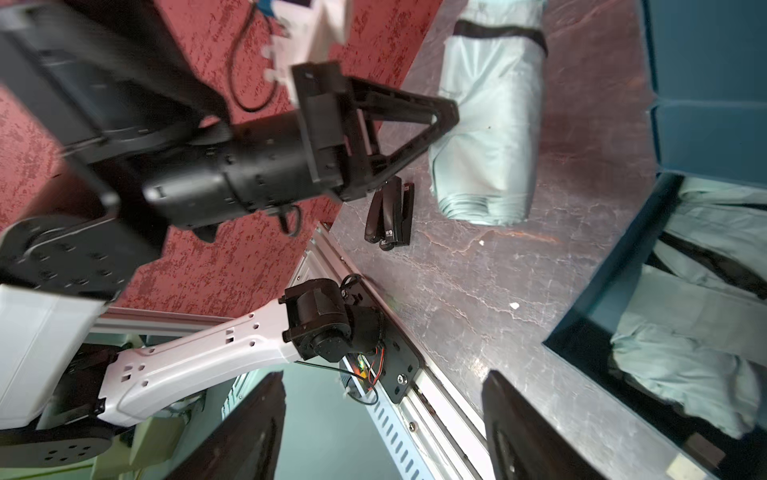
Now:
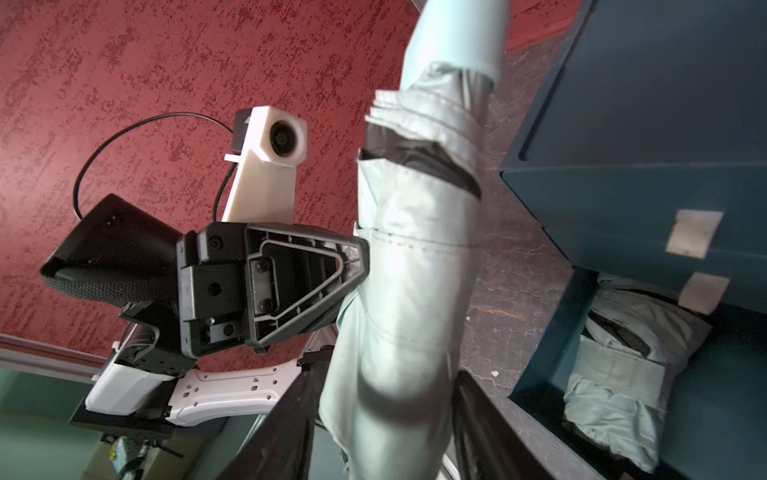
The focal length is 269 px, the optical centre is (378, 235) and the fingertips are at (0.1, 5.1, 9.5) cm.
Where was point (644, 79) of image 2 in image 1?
out of view
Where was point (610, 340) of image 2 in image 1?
[703, 275]
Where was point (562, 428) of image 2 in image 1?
[607, 376]
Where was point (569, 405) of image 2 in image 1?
[621, 350]
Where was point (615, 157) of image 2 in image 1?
out of view
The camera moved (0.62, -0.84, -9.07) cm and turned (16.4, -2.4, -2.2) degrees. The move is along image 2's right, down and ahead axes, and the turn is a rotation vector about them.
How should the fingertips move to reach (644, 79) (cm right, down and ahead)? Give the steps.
In image 1: out of view, so can't triangulate
Estimated depth: about 14.6 cm
Right of the camera: about 14.5 cm
Down from the camera: about -7.9 cm
From the fingertips = (right, down, depth) - fingertips = (14.5, -7.9, 14.6) - (0.1, 5.1, 9.5) = (14.4, -13.0, 5.1) cm
Would the fingertips close on that exact spot? no
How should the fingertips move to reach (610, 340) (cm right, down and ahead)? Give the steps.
In image 1: (703, 275)
Lens distortion: small
Without the rotation = (703, 275) rotated by (-16.4, 2.4, 2.2) degrees = (764, 380)
Parallax in x = 764 - 610 = 154 px
Pixels from centre = 764 - 378 = 386 px
Depth = (focal length * move right - pixels from centre * move ahead) / parallax = (269 * 0.62 - 386 * (-9.07)) / 154 = (166.78 - (-3501.02)) / 154 = 3667.8 / 154 = 23.8 cm
Right of the camera: about 20.6 cm
Down from the camera: about 8.7 cm
From the fingertips = (right, down, depth) - fingertips = (20.6, 8.7, 23.8) - (0.1, 5.1, 9.5) = (20.5, 3.6, 14.3) cm
Would the fingertips close on that exact spot? no
